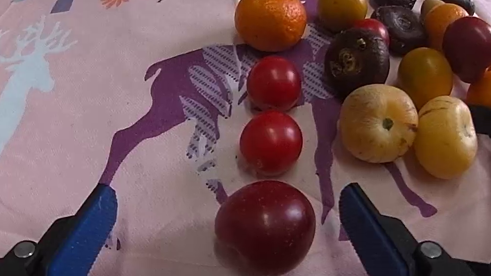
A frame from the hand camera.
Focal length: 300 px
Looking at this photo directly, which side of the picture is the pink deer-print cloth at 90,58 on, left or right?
left

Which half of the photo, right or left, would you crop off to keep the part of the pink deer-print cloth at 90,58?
right

